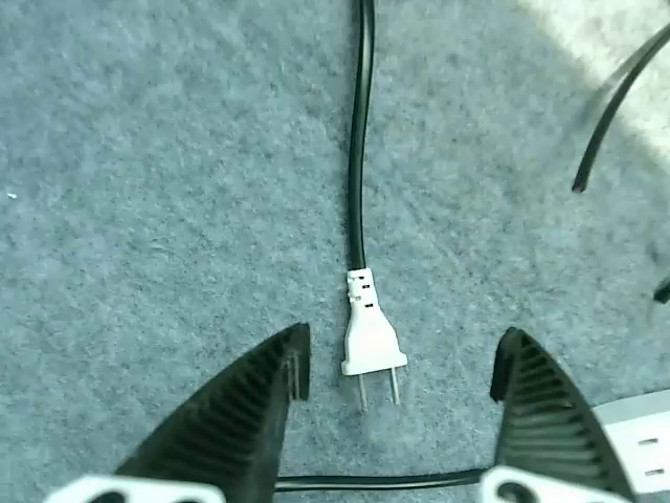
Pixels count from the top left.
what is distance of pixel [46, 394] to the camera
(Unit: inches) 7.6 in
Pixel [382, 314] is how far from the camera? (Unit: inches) 7.2 in
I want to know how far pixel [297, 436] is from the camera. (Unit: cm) 19.2 cm
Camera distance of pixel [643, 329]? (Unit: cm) 18.4 cm
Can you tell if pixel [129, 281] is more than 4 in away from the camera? yes
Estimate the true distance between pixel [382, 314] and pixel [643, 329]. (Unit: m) 0.101 m
